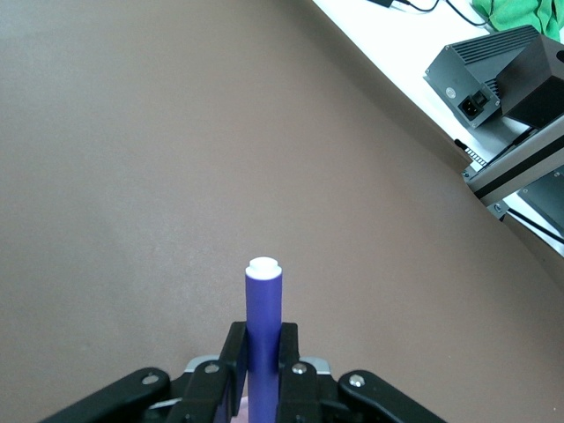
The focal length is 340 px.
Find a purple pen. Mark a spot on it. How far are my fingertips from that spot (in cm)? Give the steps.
Where the fingertips would meet: at (263, 344), depth ≈ 16.4 cm
Purple pen: at (263, 322), depth ≈ 14.4 cm
Forward = object depth − fingertip depth = 14.4 − 16.4 = -2.0 cm
Right of the fingertips ≈ 0.1 cm
Down from the fingertips ≈ -1.7 cm
Distance = √(forward² + right² + down²) = √((-2.0)² + 0.1² + (-1.7)²) = 2.6 cm
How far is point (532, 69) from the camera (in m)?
0.40
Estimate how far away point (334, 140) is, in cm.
39.9
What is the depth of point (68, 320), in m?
0.25
